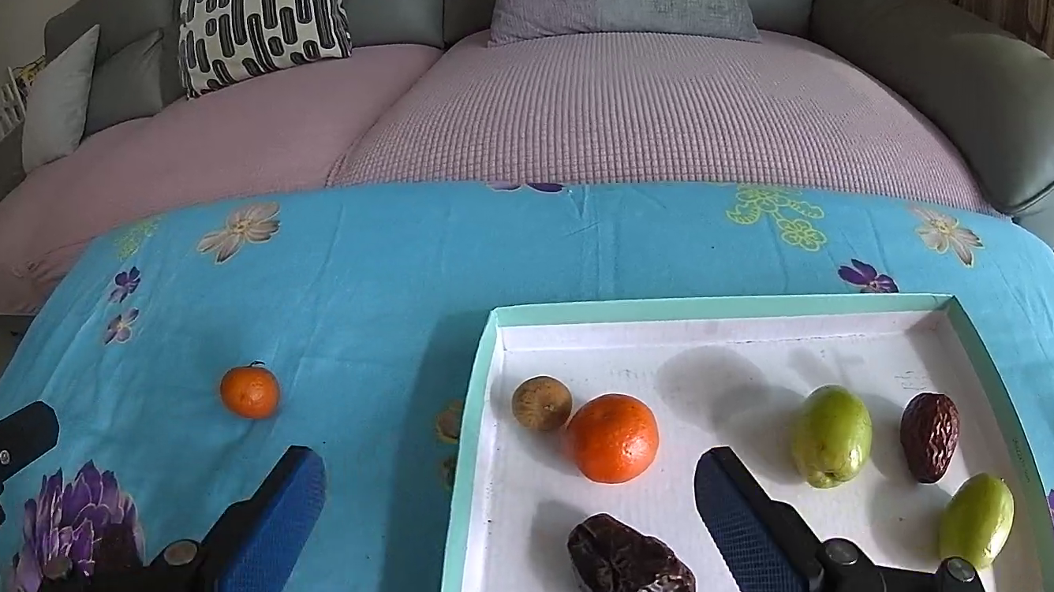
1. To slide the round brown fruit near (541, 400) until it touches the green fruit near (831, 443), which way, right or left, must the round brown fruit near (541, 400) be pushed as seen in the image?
right
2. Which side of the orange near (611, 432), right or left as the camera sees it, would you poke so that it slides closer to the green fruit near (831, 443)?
left
